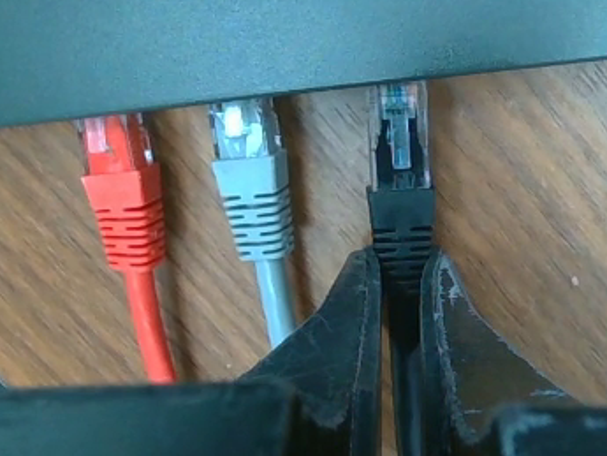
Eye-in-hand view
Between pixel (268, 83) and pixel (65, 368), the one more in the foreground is pixel (268, 83).
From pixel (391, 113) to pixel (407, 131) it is 0.5 centimeters.
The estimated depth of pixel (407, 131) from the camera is 13.3 centimeters.
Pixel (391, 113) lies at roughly 13.2 centimeters from the camera.
